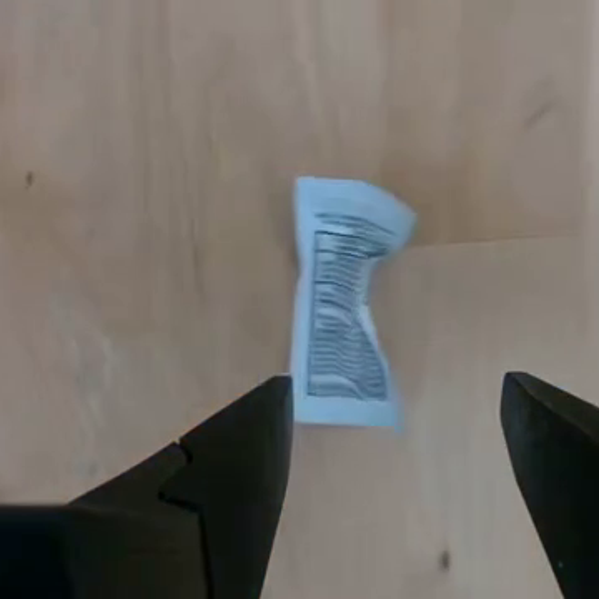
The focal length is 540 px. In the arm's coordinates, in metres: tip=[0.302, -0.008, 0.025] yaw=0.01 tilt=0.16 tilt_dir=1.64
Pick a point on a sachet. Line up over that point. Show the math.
Sachet: at (345, 308)
Going straight down, the gripper lands at: (385, 351)
Gap right in the image: about -0.011 m
Gap up in the image: about 0.011 m
Image right, in the arm's axes = (cos(yaw), sin(yaw)) = (cos(0.01), sin(0.01)) = (1.000, 0.010)
Image up, in the arm's axes = (-sin(yaw), cos(yaw)) = (-0.010, 1.000)
Move = gap right * image right + gap up * image up = -0.011 * (1.000, 0.010) + 0.011 * (-0.010, 1.000) = (-0.011, 0.011) m
Goal = tip + move = (0.302, -0.008) + (-0.011, 0.011) = (0.291, 0.003) m
Length of the move = sqrt((-0.011)^2 + 0.011^2) = 0.016 m
Lined up before the move (within 0.02 m)? 0.016 < 0.02, so yes
